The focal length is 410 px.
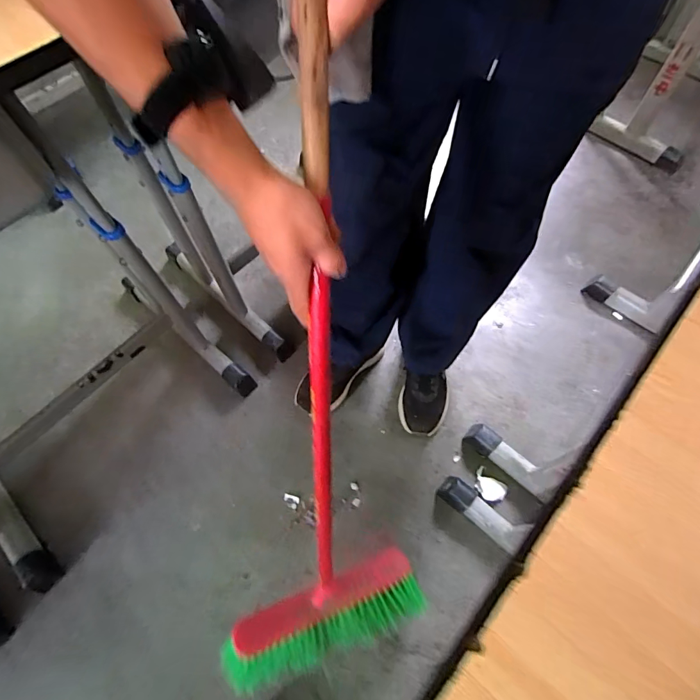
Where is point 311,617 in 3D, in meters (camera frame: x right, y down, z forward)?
(-0.059, 0.408, 0.623)

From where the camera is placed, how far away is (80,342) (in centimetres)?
104.8

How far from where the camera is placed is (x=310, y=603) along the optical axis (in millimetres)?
629

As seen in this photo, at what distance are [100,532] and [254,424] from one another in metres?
0.38

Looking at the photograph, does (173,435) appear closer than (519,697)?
No

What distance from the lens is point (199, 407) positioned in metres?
0.97

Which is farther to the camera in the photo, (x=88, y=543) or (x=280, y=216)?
(x=88, y=543)

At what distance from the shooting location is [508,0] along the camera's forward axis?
0.37m

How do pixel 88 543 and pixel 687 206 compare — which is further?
pixel 687 206

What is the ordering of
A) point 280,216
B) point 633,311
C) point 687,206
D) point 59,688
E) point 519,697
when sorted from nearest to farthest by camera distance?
point 519,697 → point 280,216 → point 59,688 → point 633,311 → point 687,206

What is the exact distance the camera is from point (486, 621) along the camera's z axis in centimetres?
14.5

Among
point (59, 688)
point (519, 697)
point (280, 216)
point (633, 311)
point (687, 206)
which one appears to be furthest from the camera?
point (687, 206)

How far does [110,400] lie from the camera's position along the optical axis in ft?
3.19

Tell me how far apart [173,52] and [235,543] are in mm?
841

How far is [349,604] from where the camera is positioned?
0.64 meters

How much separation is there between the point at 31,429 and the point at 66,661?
45.1 cm

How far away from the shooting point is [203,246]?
798 mm

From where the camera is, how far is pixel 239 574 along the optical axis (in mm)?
811

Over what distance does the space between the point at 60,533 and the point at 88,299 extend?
598 millimetres

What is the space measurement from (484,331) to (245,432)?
62.6 cm

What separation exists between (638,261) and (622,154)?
33.0 centimetres

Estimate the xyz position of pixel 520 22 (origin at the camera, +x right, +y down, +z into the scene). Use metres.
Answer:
(0.158, -0.305, 0.379)

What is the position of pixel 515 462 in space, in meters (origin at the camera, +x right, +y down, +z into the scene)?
(0.340, 0.232, 0.840)
